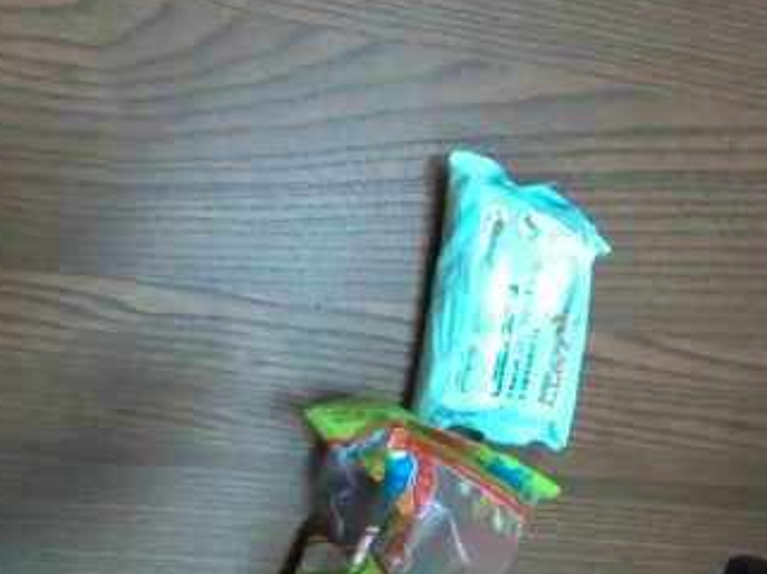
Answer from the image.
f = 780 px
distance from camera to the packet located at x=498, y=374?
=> It's 13.4 inches away.
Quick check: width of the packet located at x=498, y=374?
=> Just about 2.7 inches.
